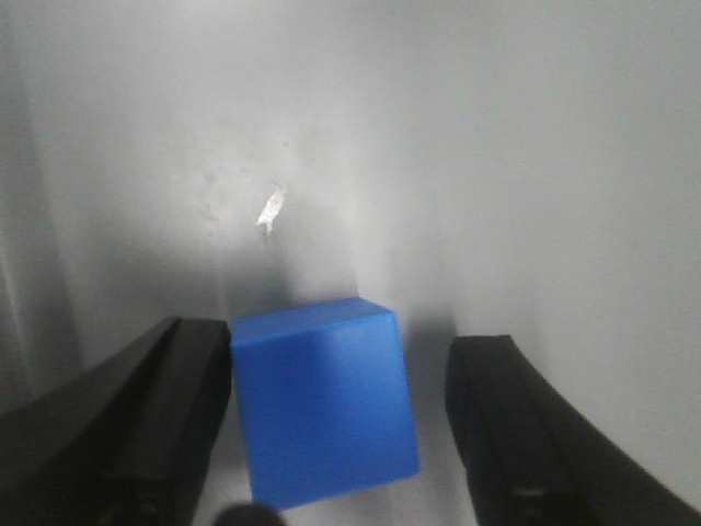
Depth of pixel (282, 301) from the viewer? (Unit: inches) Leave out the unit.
5.7
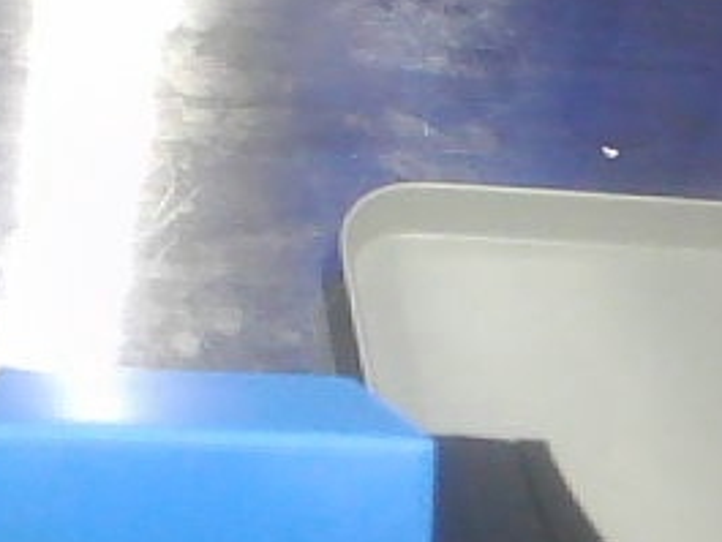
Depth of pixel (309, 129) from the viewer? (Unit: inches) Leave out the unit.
19.4
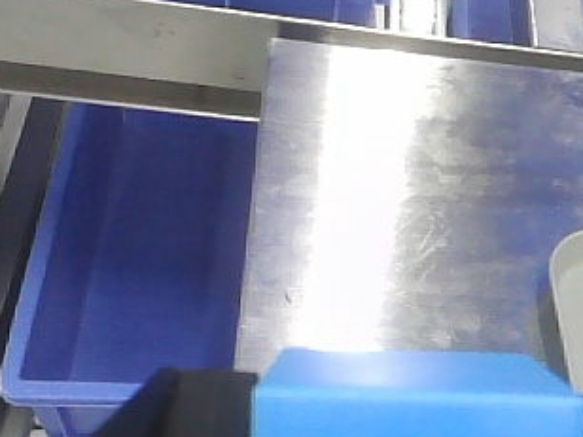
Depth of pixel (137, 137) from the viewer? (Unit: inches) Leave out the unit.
48.9
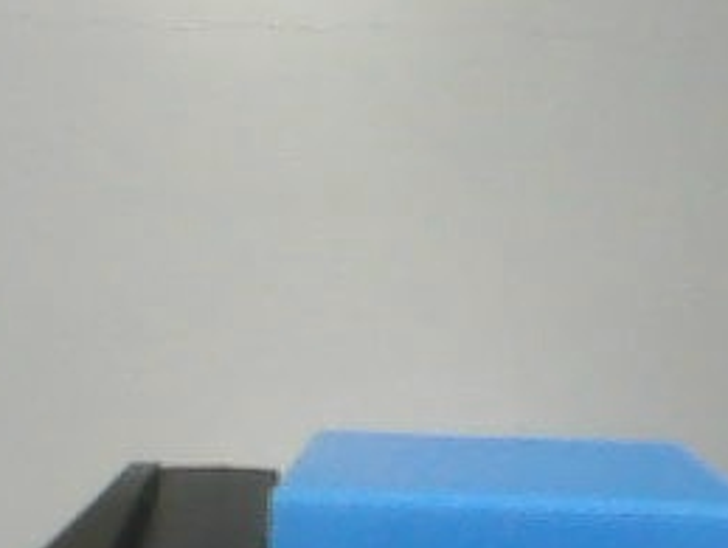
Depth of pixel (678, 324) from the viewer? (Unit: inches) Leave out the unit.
47.5
